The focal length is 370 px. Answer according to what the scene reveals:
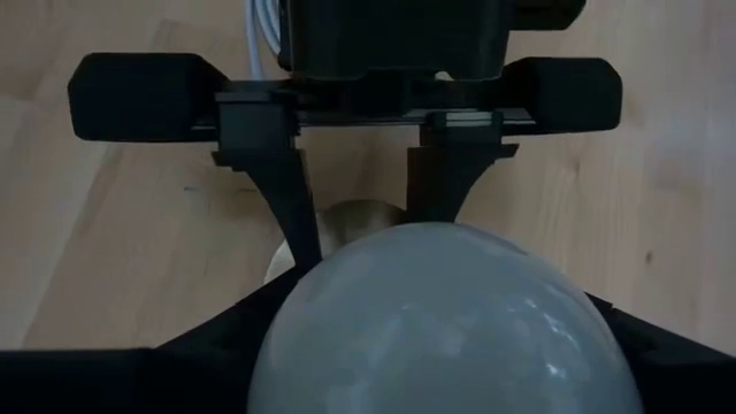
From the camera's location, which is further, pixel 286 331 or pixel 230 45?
pixel 230 45

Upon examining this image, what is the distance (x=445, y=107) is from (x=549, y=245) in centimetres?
12.4

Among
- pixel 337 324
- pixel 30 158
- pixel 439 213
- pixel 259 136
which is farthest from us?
pixel 30 158

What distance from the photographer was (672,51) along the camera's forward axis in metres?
0.26

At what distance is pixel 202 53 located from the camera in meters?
0.21

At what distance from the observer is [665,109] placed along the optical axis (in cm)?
24.7

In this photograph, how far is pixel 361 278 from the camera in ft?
0.21

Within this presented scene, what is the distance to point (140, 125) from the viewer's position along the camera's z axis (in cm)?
11.5

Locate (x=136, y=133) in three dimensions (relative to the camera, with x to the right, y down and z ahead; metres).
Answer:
(-0.073, -0.023, 0.116)

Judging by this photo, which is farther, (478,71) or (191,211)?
(191,211)

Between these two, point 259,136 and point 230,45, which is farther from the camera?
point 230,45

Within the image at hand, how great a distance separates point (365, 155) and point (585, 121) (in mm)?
112

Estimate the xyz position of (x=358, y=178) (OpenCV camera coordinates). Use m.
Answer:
(-0.006, -0.017, 0.209)

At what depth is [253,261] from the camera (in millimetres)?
193

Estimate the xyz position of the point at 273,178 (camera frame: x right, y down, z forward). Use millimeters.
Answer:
(-35, -11, 134)

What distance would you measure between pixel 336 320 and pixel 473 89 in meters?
0.12

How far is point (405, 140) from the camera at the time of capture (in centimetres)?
21.7

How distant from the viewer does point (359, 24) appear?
2.83 inches

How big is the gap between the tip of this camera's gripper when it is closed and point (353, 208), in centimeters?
7.2

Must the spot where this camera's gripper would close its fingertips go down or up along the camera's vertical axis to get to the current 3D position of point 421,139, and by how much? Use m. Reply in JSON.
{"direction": "up", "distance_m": 0.046}

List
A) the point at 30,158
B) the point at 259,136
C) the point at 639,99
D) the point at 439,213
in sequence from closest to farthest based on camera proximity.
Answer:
the point at 259,136, the point at 439,213, the point at 30,158, the point at 639,99

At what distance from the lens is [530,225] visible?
21.8cm

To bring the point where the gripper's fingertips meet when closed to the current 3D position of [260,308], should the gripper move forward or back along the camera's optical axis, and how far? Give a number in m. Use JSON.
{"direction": "back", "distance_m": 0.035}

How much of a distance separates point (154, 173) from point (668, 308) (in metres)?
0.30

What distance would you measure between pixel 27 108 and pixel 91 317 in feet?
0.37

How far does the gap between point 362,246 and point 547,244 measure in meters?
0.18

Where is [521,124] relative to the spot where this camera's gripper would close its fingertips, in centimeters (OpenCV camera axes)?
(4.5, -4.9, 2.6)
